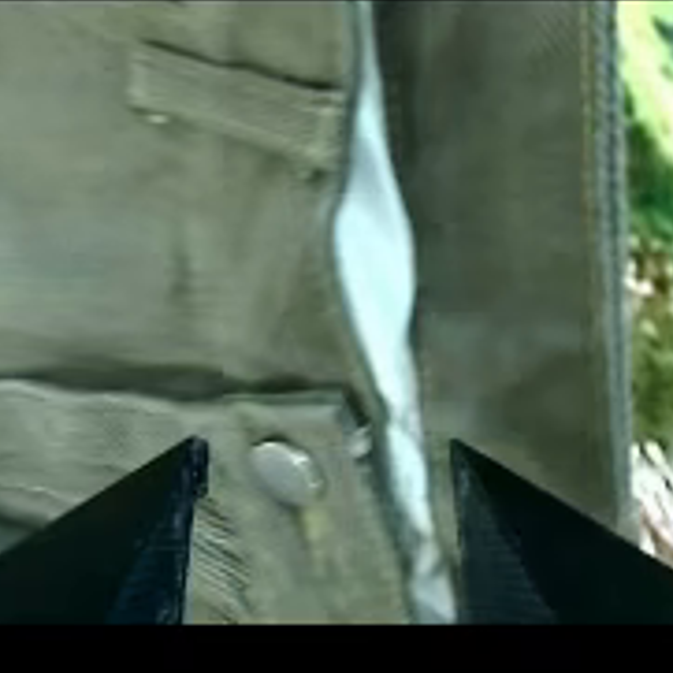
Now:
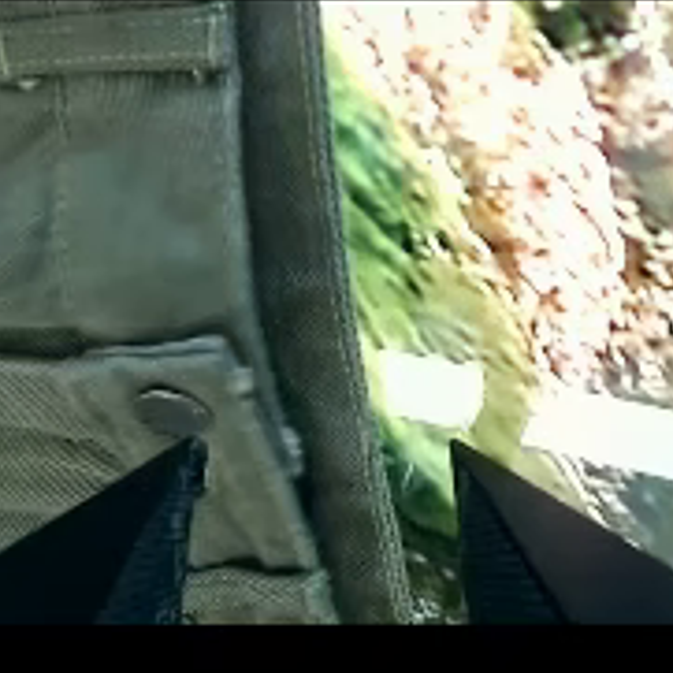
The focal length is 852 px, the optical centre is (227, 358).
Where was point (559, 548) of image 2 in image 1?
on the gripper
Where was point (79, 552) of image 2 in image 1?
on the gripper
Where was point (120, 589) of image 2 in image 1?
on the gripper
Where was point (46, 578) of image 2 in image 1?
on the gripper
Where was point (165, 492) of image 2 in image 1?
on the gripper
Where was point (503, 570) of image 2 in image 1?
on the gripper
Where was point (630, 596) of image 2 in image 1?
on the gripper
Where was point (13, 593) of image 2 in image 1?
on the gripper
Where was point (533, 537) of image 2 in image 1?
on the gripper
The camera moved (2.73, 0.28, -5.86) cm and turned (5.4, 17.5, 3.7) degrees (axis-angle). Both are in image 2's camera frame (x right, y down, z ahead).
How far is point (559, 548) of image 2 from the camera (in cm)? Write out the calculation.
Match in image 1: it moves with the camera, so can't triangulate
Depth ≈ 11.8 cm
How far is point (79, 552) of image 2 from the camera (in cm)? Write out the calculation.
Match in image 1: it moves with the camera, so can't triangulate
Depth ≈ 11.7 cm
